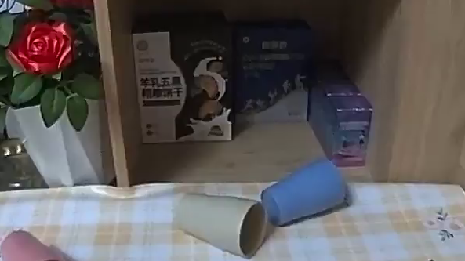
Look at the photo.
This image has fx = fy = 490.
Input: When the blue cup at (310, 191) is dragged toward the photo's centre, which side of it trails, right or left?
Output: right
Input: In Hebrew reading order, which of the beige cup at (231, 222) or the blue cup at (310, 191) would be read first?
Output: the blue cup
